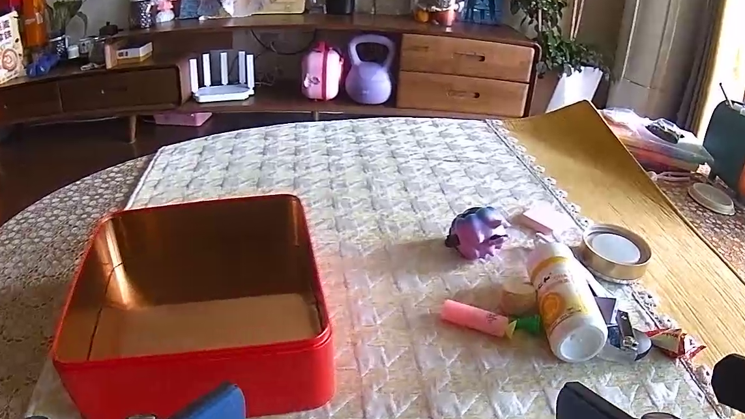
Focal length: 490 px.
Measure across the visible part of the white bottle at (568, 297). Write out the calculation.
Real span: about 4.5 cm
Endpoints: (538, 309), (591, 290)
Span in the image = sqrt((591 - 538)^2 + (309 - 290)^2) = 56 px
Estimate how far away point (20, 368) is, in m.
0.302
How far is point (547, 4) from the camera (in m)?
1.667
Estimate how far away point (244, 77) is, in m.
1.789
